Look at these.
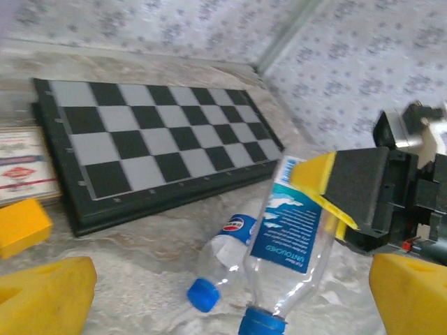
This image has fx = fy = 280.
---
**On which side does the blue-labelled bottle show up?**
right

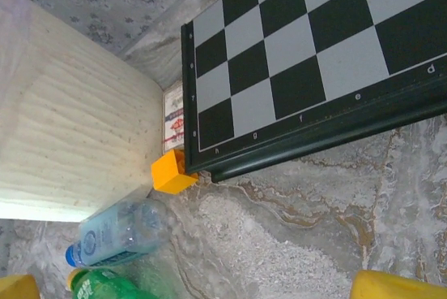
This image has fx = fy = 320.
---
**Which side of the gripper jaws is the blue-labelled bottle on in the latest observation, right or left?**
left

